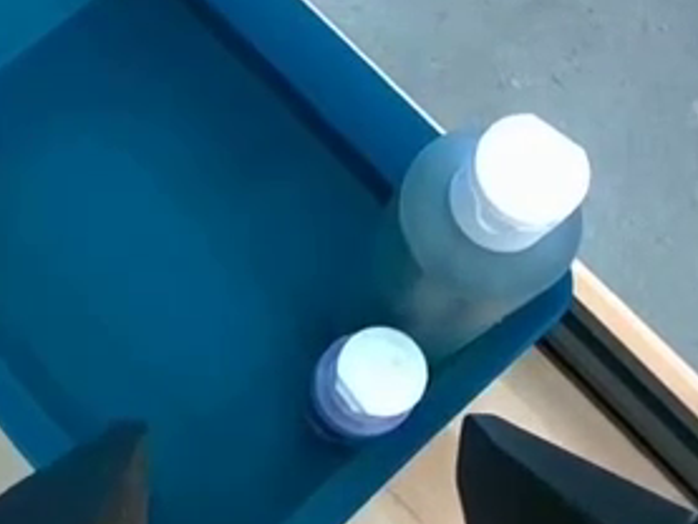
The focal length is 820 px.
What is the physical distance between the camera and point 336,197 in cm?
36.3

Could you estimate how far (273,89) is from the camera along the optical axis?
371mm

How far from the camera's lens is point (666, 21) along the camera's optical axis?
4.763ft

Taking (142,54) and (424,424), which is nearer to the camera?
(424,424)

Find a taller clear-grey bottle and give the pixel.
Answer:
(497, 225)

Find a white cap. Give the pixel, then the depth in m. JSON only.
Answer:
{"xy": [369, 384], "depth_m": 0.241}

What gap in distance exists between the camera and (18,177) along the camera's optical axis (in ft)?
1.137

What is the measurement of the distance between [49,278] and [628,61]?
126.6 centimetres

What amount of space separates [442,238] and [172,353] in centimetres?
16.1

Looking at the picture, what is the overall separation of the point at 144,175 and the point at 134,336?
0.236 feet

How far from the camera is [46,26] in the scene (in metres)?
0.365

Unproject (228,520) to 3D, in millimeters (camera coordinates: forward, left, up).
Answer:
(318, 48, -103)

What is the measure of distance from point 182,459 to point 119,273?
8.3 centimetres

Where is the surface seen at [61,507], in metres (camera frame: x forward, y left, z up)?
(0.074, 0.027, -0.023)

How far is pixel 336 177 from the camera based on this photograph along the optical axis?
1.197ft

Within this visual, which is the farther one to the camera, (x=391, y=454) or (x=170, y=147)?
(x=170, y=147)

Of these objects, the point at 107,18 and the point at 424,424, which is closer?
the point at 424,424

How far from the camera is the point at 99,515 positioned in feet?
0.253

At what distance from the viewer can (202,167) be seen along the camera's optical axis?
0.360 metres
